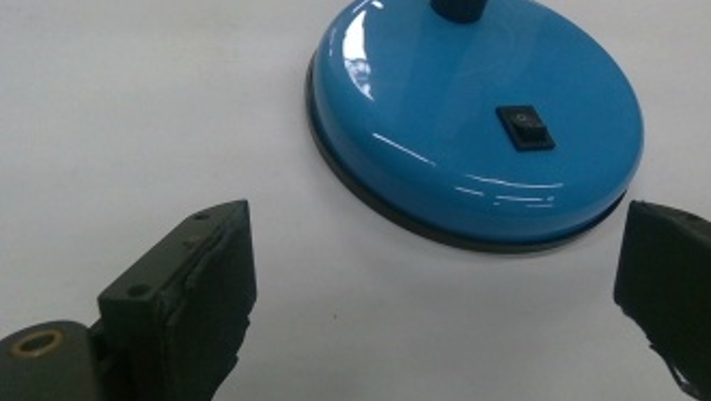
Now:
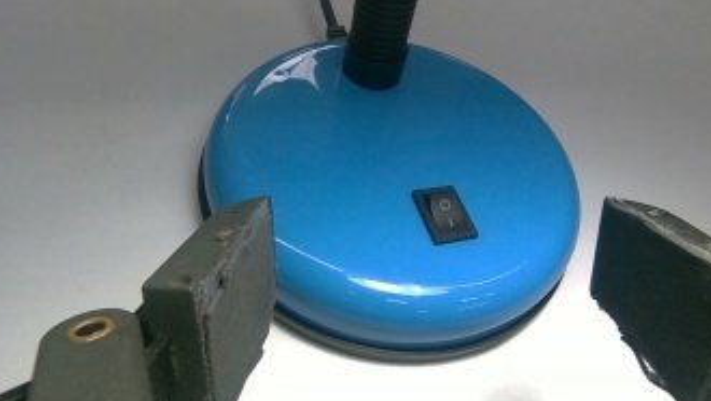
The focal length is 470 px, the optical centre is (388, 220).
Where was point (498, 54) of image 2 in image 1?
[568, 3]
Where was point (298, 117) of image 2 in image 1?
[393, 41]
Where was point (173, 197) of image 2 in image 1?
[281, 109]
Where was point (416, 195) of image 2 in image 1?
[500, 110]
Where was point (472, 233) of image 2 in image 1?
[550, 145]
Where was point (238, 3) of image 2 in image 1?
out of view
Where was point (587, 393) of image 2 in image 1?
hidden
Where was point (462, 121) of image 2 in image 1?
[538, 53]
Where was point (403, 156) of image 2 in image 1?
[486, 78]
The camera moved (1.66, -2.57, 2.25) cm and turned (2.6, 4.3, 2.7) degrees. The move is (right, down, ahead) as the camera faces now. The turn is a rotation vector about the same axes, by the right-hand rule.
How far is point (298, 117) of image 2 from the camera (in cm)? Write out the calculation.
Match in image 1: (393, 41)
Lens distortion: small
Corrected for the turn = (393, 41) rotated by (-2.6, -4.3, -2.7) degrees = (350, 65)
Shift in x = 350 − 298 = 52 px
Pixels from centre = 350 − 388 = -38 px
Depth = (focal length × move right − pixels from centre × move ahead) / shift = (470 × 1.66 − (-38) × 2.25) / 52 = (780.2 − (-85.5)) / 52 = 865.7 / 52 = 16.6 cm
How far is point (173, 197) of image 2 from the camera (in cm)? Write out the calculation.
Match in image 1: (281, 109)
Lens distortion: small
Corrected for the turn = (281, 109) rotated by (-2.6, -4.3, -2.7) degrees = (240, 135)
Shift in x = 240 − 173 = 67 px
Pixels from centre = 240 − 388 = -148 px
Depth = (focal length × move right − pixels from centre × move ahead) / shift = (470 × 1.66 − (-148) × 2.25) / 67 = (780.2 − (-333)) / 67 = 1113.2 / 67 = 16.6 cm
